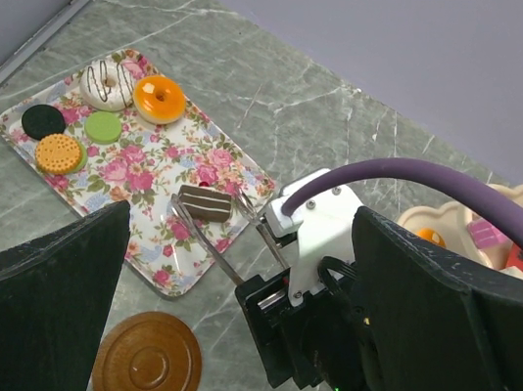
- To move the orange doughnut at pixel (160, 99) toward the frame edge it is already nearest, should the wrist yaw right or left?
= right
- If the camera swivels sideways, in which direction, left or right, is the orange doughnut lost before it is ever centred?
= right
